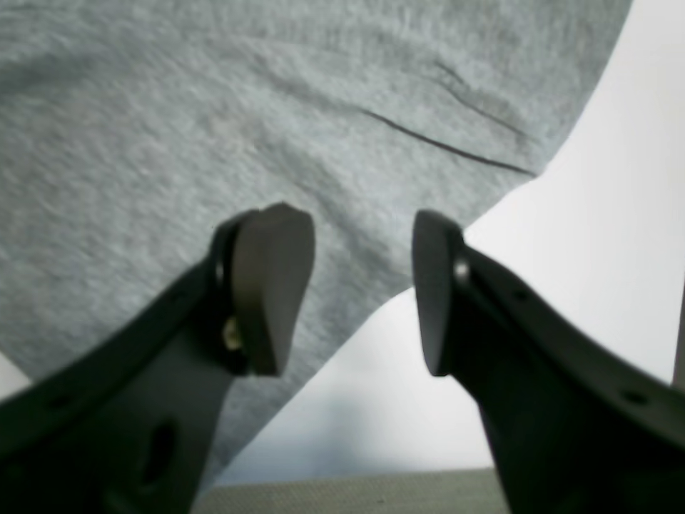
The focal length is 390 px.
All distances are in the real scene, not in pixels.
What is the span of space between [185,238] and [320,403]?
8.7cm

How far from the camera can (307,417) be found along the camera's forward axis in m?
0.17

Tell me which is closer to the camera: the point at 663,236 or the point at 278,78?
the point at 278,78

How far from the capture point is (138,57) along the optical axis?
0.463 ft

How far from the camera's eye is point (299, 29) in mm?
156

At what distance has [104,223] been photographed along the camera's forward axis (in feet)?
0.46

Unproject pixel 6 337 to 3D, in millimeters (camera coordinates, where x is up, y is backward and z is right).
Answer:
(-27, -135, -114)

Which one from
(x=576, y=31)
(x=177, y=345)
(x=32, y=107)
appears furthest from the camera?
(x=576, y=31)

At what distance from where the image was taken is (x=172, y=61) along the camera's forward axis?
145 millimetres

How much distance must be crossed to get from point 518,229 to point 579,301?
54 millimetres

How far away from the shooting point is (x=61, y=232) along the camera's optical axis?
0.14 m

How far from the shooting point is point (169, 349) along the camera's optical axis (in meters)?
0.07

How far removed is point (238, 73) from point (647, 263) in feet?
0.75

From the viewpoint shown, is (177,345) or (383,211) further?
(383,211)

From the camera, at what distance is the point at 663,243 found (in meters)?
0.21

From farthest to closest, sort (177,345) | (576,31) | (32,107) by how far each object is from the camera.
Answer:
(576,31) → (32,107) → (177,345)

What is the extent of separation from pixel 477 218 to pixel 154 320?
5.93 inches

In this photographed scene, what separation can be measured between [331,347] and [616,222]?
6.52 inches

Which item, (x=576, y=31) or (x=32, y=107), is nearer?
(x=32, y=107)

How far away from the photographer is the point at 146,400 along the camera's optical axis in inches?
2.49

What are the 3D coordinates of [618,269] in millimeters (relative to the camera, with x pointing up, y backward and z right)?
(-7, -206, 149)

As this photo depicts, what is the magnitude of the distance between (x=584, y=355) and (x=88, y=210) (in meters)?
0.15

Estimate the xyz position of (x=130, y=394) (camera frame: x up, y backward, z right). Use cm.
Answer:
(-2.1, -6.0, -3.2)
